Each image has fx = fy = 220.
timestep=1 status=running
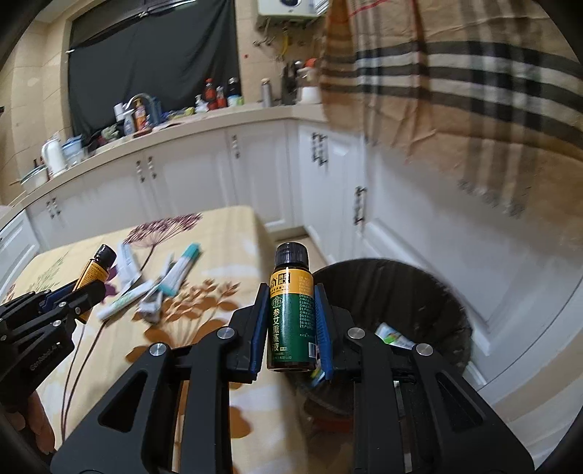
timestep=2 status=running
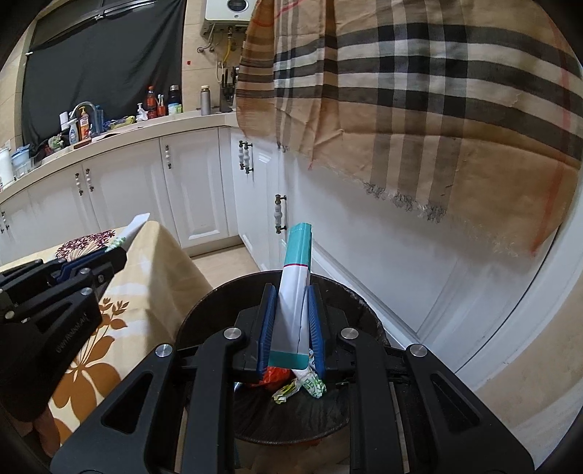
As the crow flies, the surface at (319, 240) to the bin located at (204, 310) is 292 mm.
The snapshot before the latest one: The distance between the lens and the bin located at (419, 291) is 331 mm.
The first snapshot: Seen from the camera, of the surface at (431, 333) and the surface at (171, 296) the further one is the surface at (431, 333).
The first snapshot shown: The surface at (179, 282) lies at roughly 247 mm from the camera.
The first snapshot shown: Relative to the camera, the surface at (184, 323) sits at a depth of 199 mm.
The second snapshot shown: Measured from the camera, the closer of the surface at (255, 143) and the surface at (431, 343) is the surface at (431, 343).
